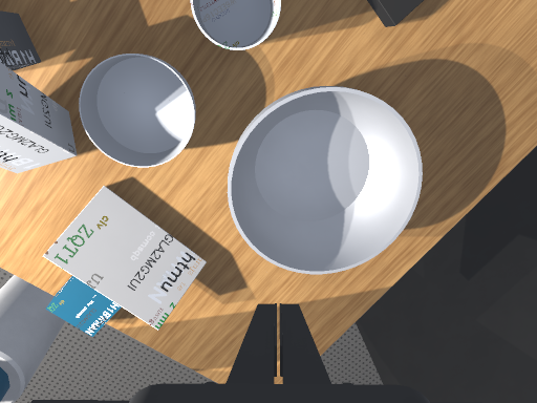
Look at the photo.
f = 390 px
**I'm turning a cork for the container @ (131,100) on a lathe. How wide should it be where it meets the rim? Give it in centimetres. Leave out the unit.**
8

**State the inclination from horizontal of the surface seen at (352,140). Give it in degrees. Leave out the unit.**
0

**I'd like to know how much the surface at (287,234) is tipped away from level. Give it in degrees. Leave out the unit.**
56

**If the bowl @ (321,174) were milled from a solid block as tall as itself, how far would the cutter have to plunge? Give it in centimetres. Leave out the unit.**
6

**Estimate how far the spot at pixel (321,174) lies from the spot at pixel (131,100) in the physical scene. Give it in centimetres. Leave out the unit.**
18

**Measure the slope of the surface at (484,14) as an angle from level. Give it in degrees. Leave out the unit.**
0

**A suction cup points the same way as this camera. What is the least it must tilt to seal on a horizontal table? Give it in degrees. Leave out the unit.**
22

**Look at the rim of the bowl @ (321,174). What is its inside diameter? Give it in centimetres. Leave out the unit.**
15

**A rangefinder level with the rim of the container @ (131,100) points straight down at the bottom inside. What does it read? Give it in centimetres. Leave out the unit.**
3

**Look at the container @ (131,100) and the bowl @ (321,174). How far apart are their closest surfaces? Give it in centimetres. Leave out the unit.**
4

